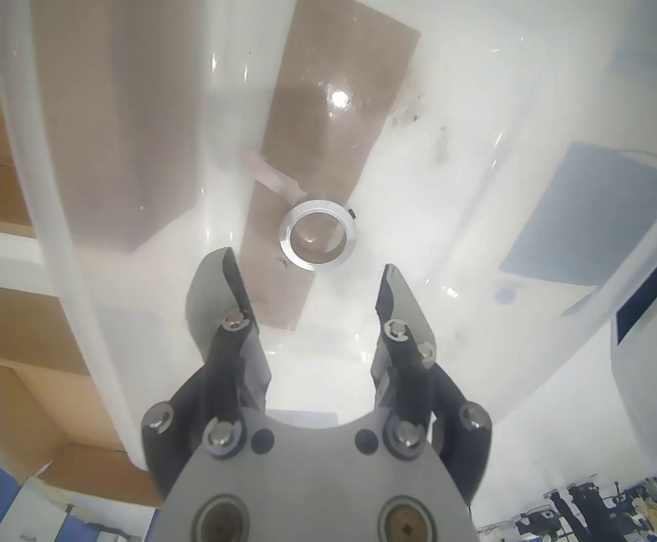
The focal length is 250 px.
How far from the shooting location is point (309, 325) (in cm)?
21.8

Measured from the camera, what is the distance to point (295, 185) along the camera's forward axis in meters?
0.155

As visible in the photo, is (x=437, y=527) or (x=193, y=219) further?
(x=193, y=219)

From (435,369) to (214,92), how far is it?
6.61 inches

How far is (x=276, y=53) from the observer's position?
0.120 meters

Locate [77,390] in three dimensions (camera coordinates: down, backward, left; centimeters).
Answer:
(14.4, -27.2, 28.9)

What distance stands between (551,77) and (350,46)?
0.373ft

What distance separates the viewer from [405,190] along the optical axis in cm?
15.7

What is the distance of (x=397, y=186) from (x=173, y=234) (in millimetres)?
140

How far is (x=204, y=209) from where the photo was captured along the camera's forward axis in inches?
6.40

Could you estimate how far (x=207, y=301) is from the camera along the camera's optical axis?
102mm

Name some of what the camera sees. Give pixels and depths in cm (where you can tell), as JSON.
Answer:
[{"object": "metal ring", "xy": [316, 240]}, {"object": "brown strip", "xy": [329, 129], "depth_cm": 13.9}]

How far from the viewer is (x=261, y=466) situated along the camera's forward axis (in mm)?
55

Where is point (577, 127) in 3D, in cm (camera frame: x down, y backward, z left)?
(-8.7, -13.4, -15.8)

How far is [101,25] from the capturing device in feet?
0.205

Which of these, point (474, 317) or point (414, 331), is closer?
point (414, 331)

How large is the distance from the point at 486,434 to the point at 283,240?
0.135m

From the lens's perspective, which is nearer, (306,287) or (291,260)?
(291,260)
